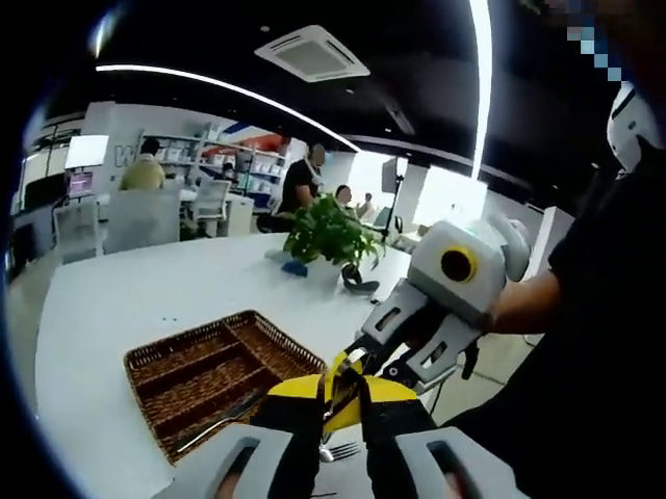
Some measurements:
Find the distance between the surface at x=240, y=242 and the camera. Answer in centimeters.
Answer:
106.4cm
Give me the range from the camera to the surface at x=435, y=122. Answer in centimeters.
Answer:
297.8cm
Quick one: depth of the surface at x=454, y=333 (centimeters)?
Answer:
14.2cm
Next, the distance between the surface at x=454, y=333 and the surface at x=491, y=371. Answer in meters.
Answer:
2.225m
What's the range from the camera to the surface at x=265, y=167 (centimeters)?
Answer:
481.6cm
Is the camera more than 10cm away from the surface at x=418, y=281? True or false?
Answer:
true
